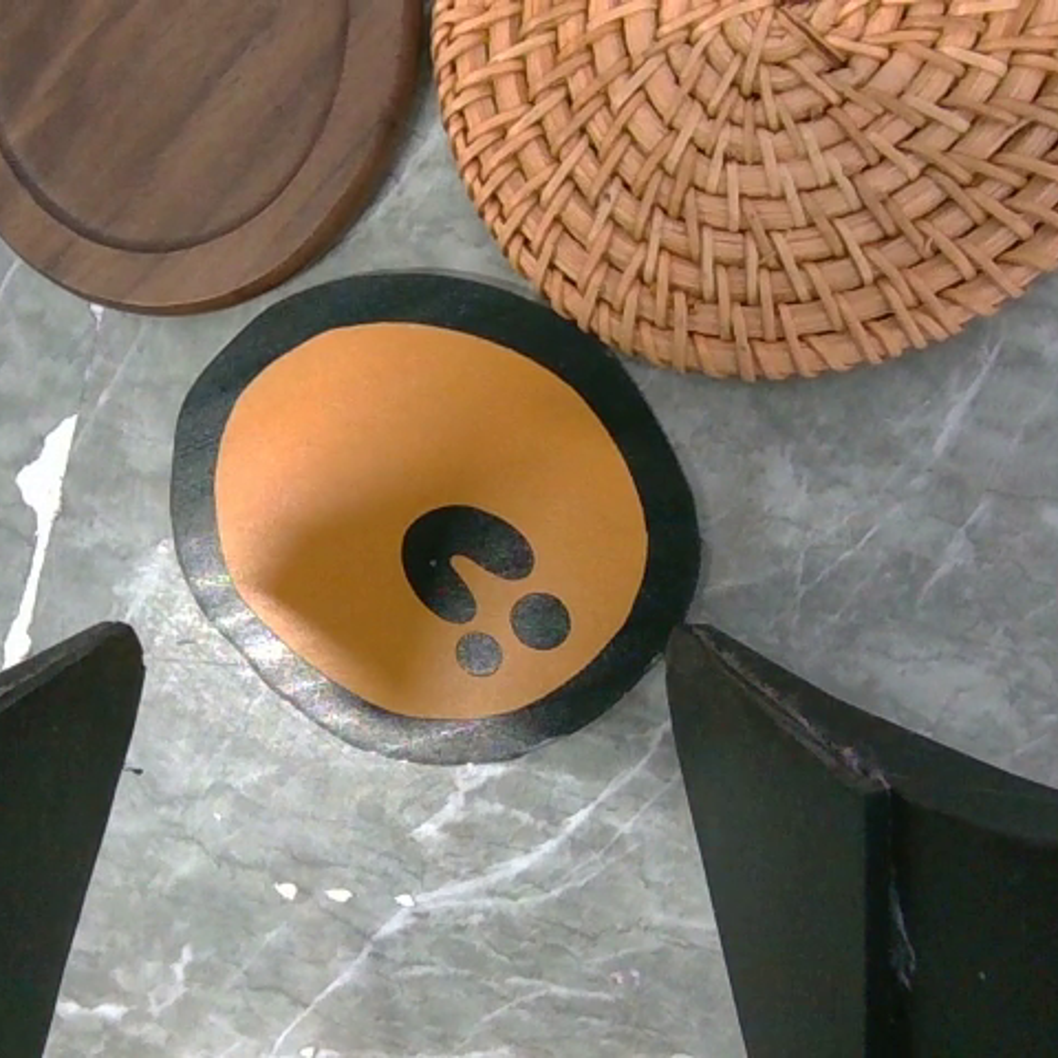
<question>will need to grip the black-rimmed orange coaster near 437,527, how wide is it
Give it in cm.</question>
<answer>8.7</answer>
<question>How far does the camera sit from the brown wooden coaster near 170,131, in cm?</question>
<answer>15.7</answer>
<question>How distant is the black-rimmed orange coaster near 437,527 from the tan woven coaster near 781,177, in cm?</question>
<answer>7.4</answer>
